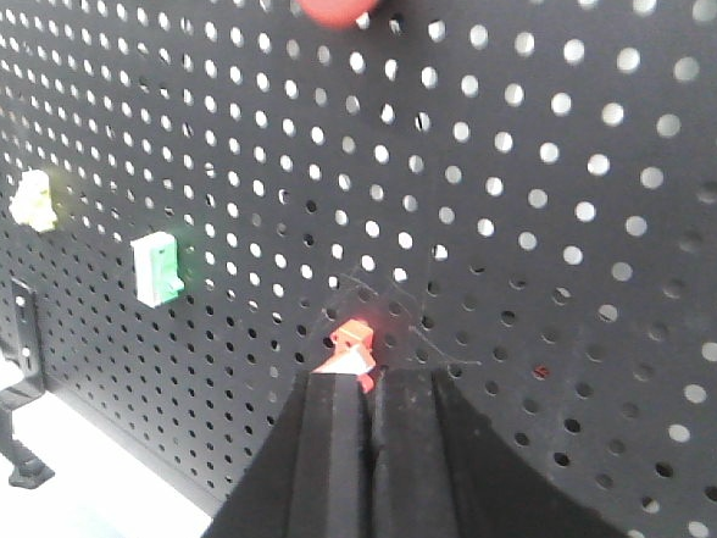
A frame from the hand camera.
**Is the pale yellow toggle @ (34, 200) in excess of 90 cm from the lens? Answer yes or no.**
No.

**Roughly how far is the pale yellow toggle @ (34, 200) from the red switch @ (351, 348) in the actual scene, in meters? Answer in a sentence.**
The Euclidean distance from the pale yellow toggle @ (34, 200) to the red switch @ (351, 348) measures 0.247 m.

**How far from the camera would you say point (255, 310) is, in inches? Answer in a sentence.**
Point (255, 310) sits 12.0 in from the camera.

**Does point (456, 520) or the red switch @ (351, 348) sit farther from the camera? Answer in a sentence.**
Of point (456, 520) and the red switch @ (351, 348), the more distant from the viewpoint is the red switch @ (351, 348).

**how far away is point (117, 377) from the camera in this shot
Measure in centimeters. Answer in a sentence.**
From the viewpoint of this photo, point (117, 377) is 40.9 cm away.

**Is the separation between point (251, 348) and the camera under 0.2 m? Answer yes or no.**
No.

